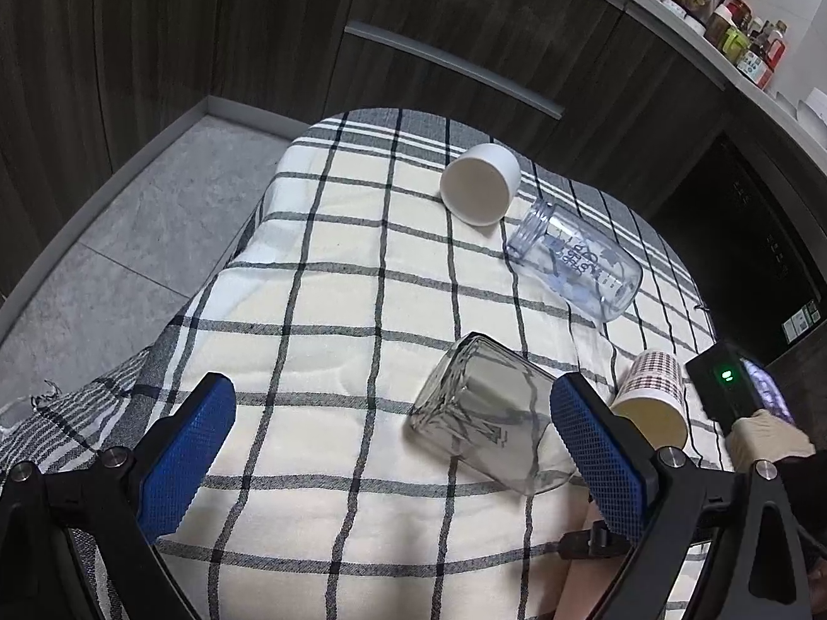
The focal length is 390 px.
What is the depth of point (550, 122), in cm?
90.3
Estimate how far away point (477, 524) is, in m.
0.195
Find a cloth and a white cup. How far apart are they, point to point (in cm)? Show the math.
Cloth: at (325, 534), depth ≈ 17.0 cm
White cup: at (479, 184), depth ≈ 34.0 cm
Gap in the image plane ≈ 24.6 cm
Depth gap = 34.0 - 17.0 = 17.0 cm
Distance = √(gap in the image plane² + depth gap²) = √(24.6² + 17.0²) = 29.9 cm
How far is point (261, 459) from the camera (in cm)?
18.6
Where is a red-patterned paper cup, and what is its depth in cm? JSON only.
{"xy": [651, 395], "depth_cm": 22.2}
